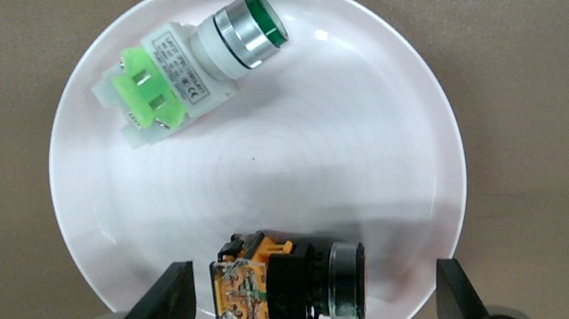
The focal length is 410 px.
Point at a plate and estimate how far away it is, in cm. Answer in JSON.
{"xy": [335, 142], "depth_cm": 19.3}
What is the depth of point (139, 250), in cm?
20.5
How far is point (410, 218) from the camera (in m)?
0.196
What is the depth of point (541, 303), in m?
0.205
